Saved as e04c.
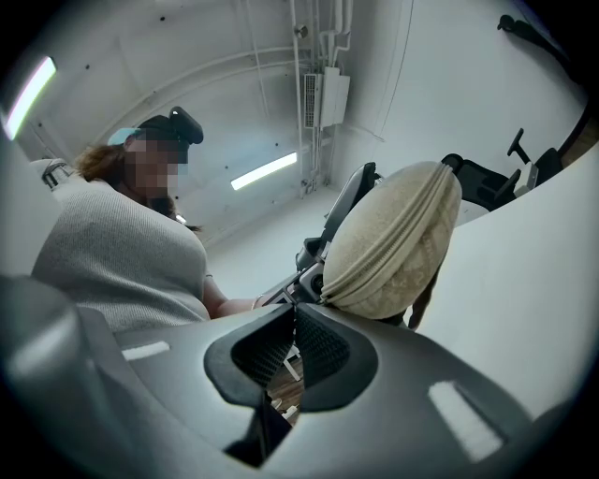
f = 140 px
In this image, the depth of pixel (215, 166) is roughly 2.05 m.
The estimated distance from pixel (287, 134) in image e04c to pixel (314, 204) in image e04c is 1.71 m.
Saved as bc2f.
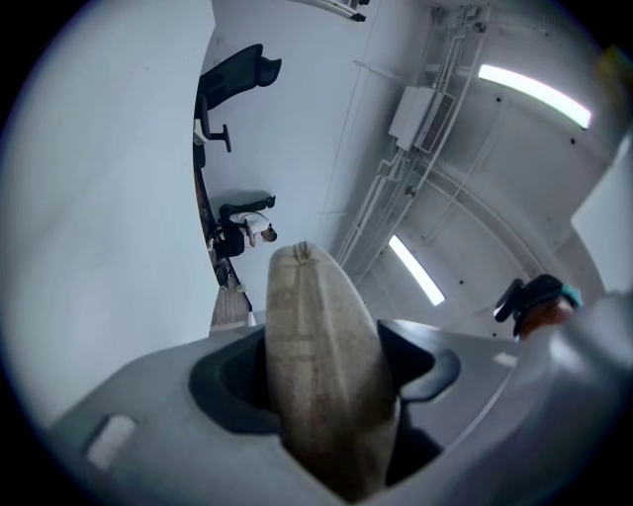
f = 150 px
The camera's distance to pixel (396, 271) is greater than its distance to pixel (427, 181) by 1.29 m.
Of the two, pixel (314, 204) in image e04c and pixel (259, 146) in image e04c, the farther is pixel (314, 204) in image e04c.
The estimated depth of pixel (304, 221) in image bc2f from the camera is 2.88 m.
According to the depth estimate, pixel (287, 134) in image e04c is 2.32 m from the camera.
